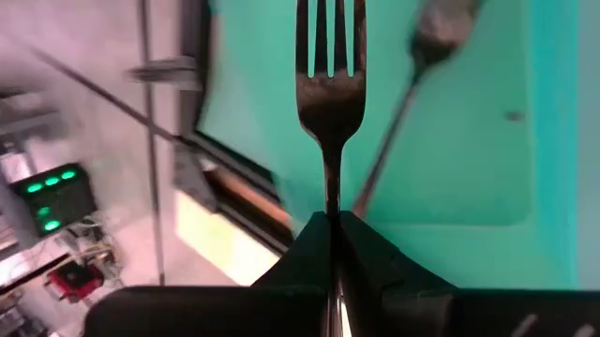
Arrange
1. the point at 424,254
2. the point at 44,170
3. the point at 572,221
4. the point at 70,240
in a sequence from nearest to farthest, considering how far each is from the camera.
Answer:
the point at 572,221 → the point at 424,254 → the point at 44,170 → the point at 70,240

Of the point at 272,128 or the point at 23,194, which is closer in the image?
the point at 272,128

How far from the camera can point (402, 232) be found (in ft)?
0.740

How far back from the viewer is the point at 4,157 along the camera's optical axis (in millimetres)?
2337

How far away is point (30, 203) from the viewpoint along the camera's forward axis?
2.281 m

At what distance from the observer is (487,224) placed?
0.189 m

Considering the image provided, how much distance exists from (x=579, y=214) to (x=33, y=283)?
15.505 ft

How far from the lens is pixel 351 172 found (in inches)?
8.79

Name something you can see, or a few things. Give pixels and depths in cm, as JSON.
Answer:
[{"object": "dark fork", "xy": [330, 94], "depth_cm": 9.4}]

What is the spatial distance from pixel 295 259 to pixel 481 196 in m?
0.159

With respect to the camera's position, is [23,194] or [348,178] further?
[23,194]

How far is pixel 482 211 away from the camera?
187mm

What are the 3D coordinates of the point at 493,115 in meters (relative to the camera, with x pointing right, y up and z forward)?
(0.103, 0.030, 0.162)

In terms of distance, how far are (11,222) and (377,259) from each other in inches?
128.38

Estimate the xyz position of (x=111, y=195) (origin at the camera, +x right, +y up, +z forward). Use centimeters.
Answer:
(-157.2, -19.5, 247.0)

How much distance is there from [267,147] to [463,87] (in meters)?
0.142

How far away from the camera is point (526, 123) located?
0.510 ft

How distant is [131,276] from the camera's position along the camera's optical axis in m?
3.067
